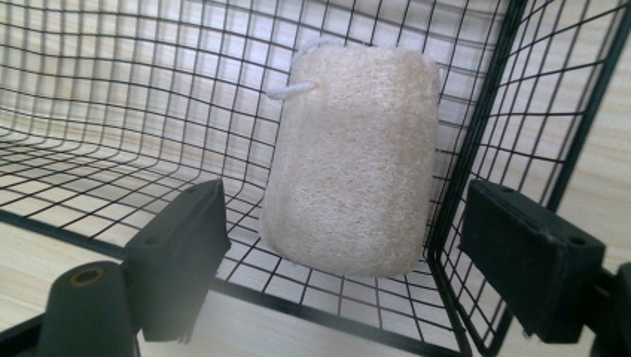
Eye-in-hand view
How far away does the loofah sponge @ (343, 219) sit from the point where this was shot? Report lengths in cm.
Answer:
That's 10.8 cm.
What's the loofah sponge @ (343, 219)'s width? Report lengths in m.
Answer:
Around 0.057 m across.
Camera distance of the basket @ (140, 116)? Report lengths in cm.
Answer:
Somewhere near 18.9 cm.
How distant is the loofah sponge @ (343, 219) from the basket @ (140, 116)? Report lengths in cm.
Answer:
About 14.7 cm apart.
